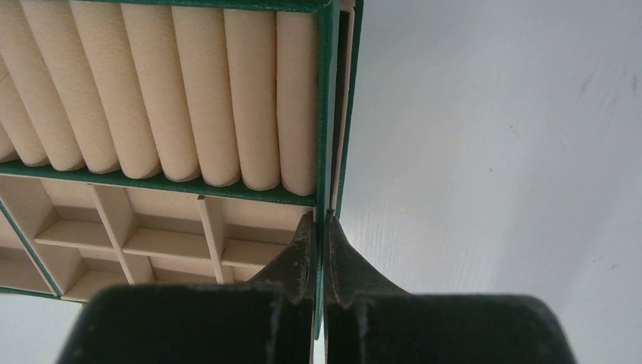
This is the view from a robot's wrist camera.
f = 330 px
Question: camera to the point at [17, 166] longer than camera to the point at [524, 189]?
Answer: No.

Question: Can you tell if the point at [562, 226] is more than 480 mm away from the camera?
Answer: No.

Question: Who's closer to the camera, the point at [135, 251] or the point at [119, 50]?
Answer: point at [119, 50]

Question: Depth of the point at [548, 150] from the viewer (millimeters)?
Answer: 219

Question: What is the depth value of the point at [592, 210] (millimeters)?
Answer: 239

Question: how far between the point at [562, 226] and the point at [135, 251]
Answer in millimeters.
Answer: 286

